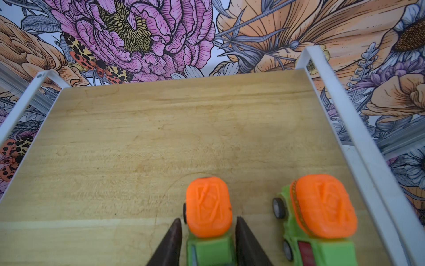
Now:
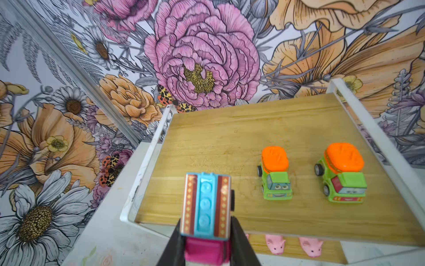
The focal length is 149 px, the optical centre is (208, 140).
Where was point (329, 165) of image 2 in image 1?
[297, 218]
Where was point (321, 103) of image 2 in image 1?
[287, 85]
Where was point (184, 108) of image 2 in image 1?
[117, 74]
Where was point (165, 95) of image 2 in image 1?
[81, 51]
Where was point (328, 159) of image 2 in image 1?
[297, 207]
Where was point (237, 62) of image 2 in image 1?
[180, 7]
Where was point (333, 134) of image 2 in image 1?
[302, 138]
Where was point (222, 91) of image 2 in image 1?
[165, 52]
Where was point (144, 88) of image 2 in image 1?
[41, 36]
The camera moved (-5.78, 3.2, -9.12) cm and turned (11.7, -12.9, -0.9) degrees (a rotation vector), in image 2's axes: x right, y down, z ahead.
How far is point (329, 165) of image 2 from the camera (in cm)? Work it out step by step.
Same point in image 1: (297, 218)
Lens distortion: small, but non-square pixels can throw off triangulation
Depth by eye ≈ 15.2 cm
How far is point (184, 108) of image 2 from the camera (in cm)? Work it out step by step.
Same point in image 1: (117, 74)
Lens distortion: small, but non-square pixels can throw off triangulation
Depth by eye ≈ 57.7 cm
